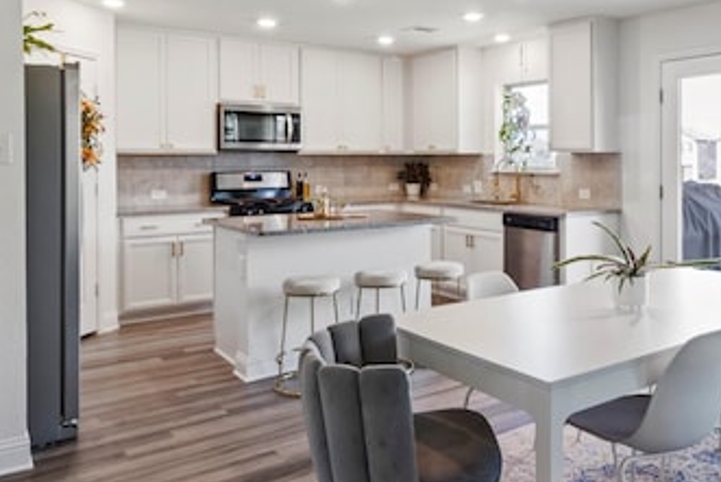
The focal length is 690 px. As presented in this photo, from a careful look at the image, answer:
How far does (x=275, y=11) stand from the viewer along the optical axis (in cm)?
536

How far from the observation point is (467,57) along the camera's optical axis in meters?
6.62

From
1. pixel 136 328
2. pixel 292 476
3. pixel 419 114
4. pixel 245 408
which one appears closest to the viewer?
pixel 292 476

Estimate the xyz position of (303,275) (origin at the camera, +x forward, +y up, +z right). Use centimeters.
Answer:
(443, -21, -33)

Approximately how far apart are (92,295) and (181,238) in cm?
85

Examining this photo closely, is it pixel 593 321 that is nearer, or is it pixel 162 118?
pixel 593 321

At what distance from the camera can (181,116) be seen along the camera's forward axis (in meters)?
6.25

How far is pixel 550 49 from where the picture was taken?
549 centimetres

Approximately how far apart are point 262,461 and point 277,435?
28 centimetres

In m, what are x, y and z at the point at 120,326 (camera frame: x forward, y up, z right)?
(5.91, -0.66, -1.84)

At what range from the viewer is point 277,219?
185 inches

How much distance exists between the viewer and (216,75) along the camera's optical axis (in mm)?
6382

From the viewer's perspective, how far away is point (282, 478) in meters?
2.99

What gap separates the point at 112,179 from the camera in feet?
18.8

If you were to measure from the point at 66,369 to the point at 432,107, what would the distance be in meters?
4.53

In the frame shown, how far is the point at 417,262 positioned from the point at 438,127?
97.4 inches

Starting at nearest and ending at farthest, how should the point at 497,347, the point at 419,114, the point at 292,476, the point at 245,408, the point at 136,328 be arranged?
the point at 497,347
the point at 292,476
the point at 245,408
the point at 136,328
the point at 419,114

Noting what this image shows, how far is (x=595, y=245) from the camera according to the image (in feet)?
18.1

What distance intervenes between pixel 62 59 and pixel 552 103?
3632 millimetres

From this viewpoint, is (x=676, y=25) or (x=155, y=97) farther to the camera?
(x=155, y=97)

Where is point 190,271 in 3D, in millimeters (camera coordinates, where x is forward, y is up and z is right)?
(6169, -246, -1386)

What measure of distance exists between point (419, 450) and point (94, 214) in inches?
167

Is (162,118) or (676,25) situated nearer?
(676,25)
